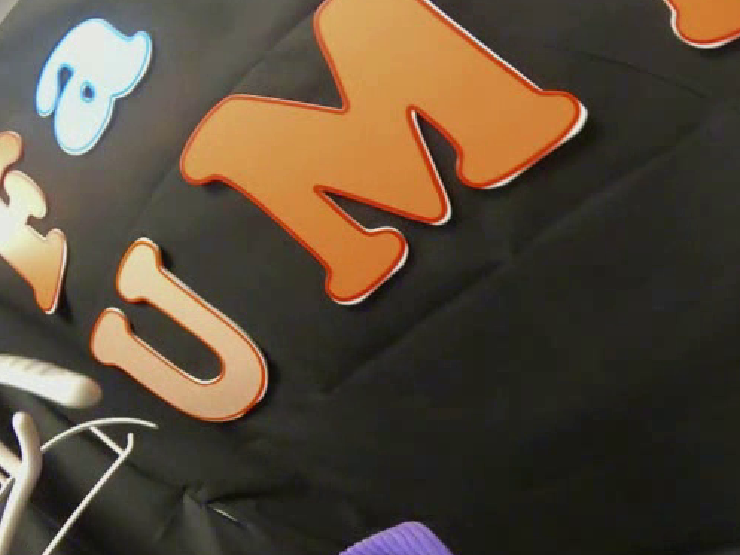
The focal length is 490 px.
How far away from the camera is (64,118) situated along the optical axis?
59.0cm

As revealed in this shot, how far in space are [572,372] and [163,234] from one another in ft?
1.904

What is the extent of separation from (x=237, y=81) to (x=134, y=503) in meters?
1.006

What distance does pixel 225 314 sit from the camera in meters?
0.641

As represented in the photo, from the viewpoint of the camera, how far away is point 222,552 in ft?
2.909

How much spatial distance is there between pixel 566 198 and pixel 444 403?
36.1 centimetres

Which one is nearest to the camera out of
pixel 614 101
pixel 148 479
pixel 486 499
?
pixel 614 101

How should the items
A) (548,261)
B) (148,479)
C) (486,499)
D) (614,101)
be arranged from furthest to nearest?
1. (148,479)
2. (486,499)
3. (548,261)
4. (614,101)

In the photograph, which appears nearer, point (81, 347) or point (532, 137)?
point (532, 137)

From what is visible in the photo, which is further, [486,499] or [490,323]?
[486,499]

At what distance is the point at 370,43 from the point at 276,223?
0.853 feet

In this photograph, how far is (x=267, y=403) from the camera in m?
0.720

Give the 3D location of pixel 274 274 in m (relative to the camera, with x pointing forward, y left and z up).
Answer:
(0.597, 0.120, 0.007)

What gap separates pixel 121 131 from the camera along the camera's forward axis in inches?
22.61

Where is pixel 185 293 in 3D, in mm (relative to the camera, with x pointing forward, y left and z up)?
(635, 257, -15)

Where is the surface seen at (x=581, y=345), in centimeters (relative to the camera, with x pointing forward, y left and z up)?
(54.5, -26.1, -8.8)

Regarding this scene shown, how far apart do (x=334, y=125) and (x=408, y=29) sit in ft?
0.482

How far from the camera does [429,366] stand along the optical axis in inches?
24.21

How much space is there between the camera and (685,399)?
53.9 cm

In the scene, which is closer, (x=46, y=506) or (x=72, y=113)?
(x=72, y=113)

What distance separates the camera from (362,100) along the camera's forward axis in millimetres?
486

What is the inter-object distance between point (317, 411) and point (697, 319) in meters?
0.560

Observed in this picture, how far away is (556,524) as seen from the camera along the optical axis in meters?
0.745
